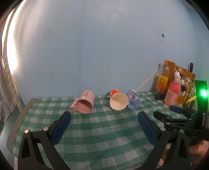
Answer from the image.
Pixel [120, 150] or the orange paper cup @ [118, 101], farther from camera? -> It would be the orange paper cup @ [118, 101].
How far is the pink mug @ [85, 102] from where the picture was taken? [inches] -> Looks like 14.4 inches.
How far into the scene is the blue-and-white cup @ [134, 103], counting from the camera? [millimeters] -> About 355 millimeters.
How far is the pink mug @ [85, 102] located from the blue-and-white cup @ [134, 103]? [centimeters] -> My estimate is 23.0 centimeters.
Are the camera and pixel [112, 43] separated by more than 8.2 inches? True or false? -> true
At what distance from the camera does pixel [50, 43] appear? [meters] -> Pixel [50, 43] sits about 0.298 meters away.
